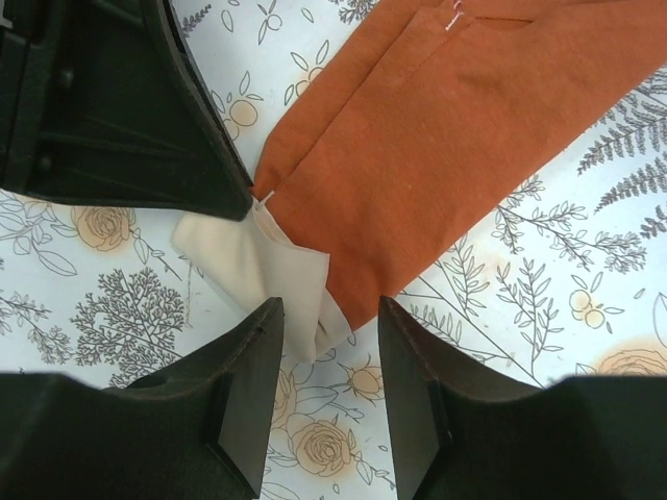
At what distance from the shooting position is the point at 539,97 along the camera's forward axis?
0.526ft

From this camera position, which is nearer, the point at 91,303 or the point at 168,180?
the point at 168,180

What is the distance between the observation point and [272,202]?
0.566 feet

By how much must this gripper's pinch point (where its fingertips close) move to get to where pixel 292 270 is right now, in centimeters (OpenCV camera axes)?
(-1.6, -1.3, 2.0)

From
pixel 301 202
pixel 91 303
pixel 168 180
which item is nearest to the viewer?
pixel 168 180

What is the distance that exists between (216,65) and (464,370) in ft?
0.54

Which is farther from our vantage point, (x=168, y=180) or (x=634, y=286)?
(x=634, y=286)

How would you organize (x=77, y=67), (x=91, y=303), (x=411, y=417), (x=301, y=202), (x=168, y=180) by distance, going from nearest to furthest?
1. (x=411, y=417)
2. (x=77, y=67)
3. (x=168, y=180)
4. (x=301, y=202)
5. (x=91, y=303)

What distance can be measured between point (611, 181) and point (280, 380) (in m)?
0.17

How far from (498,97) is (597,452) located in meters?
0.16

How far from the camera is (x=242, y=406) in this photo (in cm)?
8.4

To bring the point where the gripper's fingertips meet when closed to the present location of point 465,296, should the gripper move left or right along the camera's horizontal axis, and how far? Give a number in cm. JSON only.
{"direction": "right", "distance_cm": 5.9}

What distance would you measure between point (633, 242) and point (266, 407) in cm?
16.7

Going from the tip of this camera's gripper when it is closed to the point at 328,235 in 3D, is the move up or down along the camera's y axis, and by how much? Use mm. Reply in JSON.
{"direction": "up", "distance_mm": 27}

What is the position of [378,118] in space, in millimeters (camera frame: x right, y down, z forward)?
(18, -56, 167)

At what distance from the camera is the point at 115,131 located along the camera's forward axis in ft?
0.42

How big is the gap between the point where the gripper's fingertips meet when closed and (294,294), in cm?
2.6

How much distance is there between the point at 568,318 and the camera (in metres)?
0.18

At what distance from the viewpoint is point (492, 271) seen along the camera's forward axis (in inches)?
7.06

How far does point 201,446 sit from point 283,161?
0.13 m

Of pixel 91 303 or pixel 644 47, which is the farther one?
pixel 91 303

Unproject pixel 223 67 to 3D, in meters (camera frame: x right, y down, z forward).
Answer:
(-0.049, -0.083, 0.181)

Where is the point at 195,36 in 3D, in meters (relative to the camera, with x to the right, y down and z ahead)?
(-0.062, -0.097, 0.181)

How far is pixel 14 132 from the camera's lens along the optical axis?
0.11m

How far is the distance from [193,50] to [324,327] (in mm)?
136

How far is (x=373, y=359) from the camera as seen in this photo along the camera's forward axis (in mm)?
185

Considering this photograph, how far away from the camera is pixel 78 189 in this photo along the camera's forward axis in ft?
0.44
